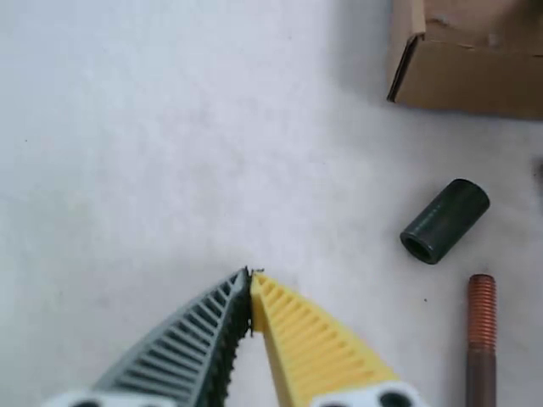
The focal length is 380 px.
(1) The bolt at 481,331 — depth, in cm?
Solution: About 14.2cm from the camera.
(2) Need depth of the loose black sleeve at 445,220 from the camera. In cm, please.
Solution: Approximately 14.9cm.
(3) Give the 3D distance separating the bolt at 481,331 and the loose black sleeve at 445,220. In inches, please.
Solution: Just about 1.7in.
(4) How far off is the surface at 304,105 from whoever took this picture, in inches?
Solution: That's 7.5in.
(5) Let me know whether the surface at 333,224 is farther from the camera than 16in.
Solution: No
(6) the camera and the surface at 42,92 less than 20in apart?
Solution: Yes
